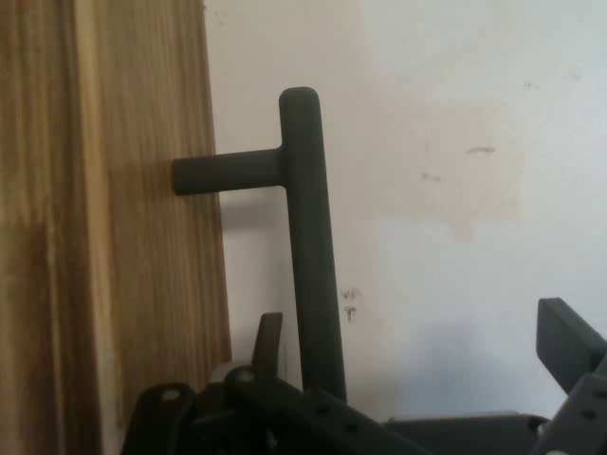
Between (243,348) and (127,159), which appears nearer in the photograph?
(127,159)

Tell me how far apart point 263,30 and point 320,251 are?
0.128 meters

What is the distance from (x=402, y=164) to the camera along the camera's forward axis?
0.263m

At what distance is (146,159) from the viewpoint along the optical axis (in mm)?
184

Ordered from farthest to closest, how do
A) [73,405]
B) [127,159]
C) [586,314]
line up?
[586,314], [127,159], [73,405]

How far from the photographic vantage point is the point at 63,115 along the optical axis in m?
0.148

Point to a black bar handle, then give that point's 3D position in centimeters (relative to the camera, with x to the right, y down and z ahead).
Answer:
[309,246], at (0.2, 0.7, 20.1)

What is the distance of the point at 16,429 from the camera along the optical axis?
0.442 feet

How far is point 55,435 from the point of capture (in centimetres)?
13.8

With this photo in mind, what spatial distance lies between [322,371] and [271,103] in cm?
13.3

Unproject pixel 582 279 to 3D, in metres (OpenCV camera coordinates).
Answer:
(0.120, 0.023, 0.250)

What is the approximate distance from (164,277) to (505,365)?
0.155 meters

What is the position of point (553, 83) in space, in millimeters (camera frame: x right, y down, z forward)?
(110, -63, 256)

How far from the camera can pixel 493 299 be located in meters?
0.255

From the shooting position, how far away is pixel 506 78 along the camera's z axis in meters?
0.258

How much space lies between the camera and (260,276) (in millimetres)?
269

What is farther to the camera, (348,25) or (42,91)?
(348,25)

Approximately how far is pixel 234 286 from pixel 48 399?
0.443 ft
